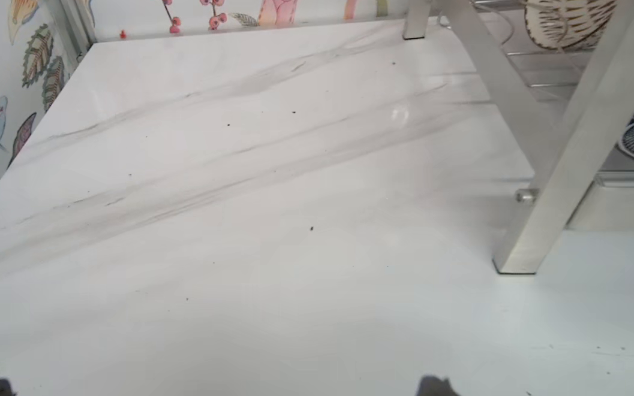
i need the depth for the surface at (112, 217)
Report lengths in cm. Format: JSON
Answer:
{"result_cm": 28.9}
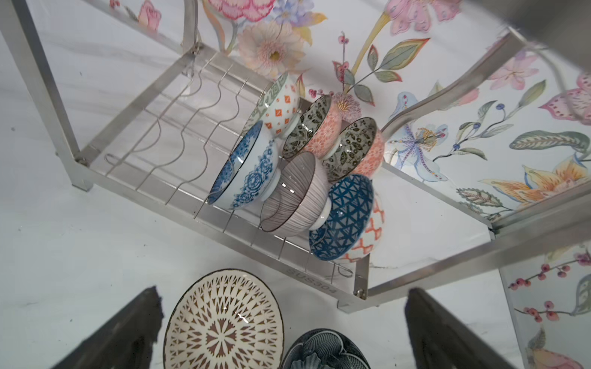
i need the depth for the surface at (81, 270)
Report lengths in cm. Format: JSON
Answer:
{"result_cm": 27.1}
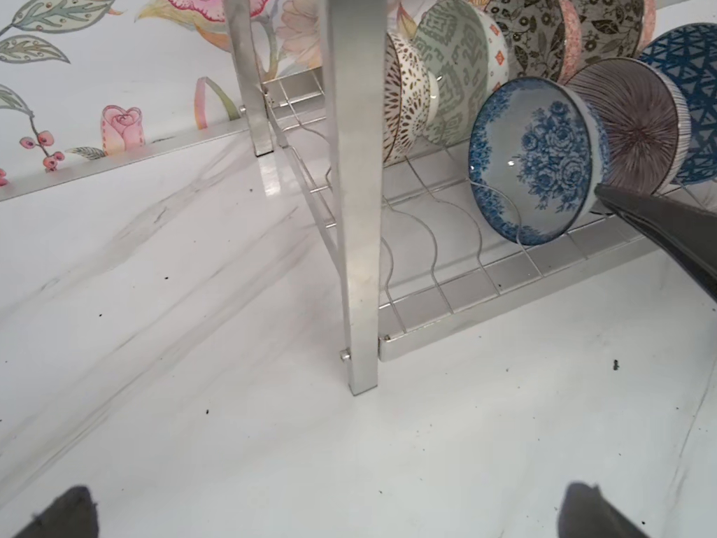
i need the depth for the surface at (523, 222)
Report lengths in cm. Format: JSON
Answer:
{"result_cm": 39.3}
